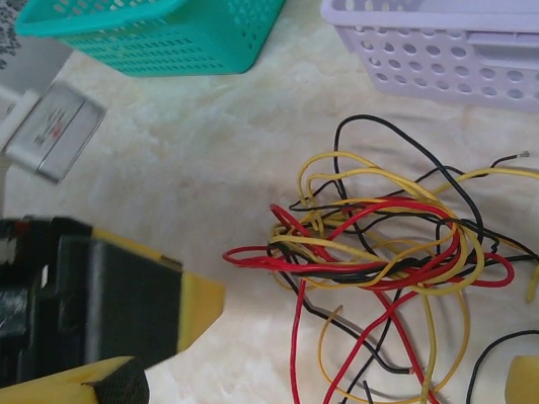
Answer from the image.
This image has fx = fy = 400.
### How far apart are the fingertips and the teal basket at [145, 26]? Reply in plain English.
Distance from the claw tips to the teal basket is estimated at 32.8cm.

